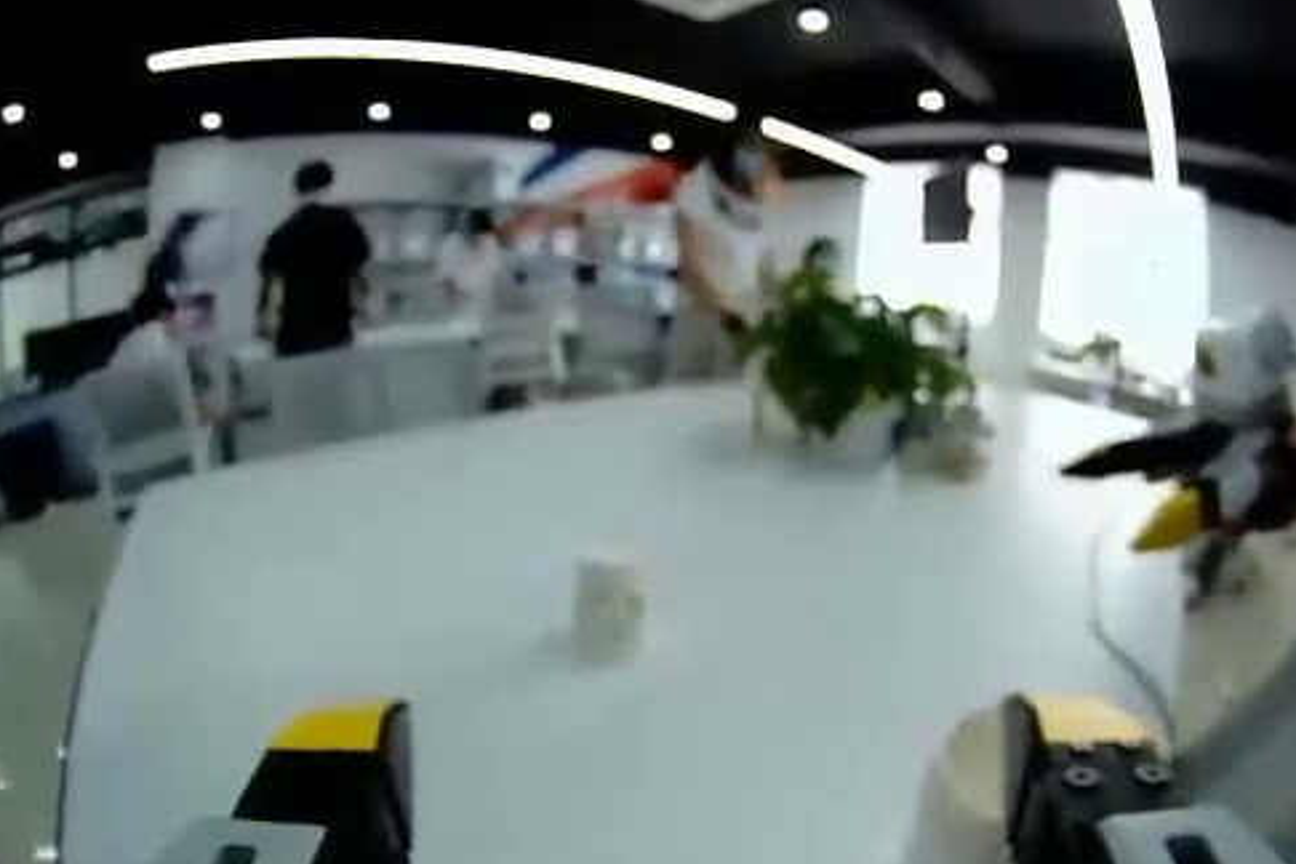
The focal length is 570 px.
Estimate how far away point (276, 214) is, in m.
3.393
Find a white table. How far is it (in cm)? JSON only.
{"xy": [796, 582], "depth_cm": 55.3}
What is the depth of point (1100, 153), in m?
3.605
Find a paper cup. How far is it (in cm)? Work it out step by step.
Location: (612, 604)
Edge pixels: (574, 610), (644, 610)
Apparent size = 644 - 574 = 70 px
True size ≈ 5.3 cm
Distance from the camera = focal length · true size / apparent size = 570 · 5.3 / 70 = 43.2 cm
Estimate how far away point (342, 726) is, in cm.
8.8
